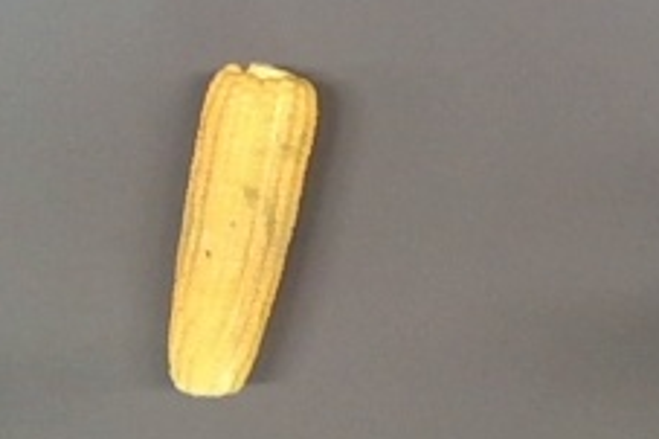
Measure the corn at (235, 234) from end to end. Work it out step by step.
Real size ~ 15.3 cm
Opposite edges: (204, 394), (268, 69)
Apparent size = sqrt((268 - 204)**2 + (394 - 69)**2) = 331 px
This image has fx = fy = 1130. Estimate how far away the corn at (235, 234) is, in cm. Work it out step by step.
Depth = focal length * real size / apparent size = 1130 * 15.3 / 331 = 52.2 cm
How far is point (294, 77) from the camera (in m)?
0.503
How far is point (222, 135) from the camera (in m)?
0.494
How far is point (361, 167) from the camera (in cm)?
53.6
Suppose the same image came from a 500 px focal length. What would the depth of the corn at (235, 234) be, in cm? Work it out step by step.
Depth = focal length * real size / apparent size = 500 * 15.3 / 331 = 23.1 cm
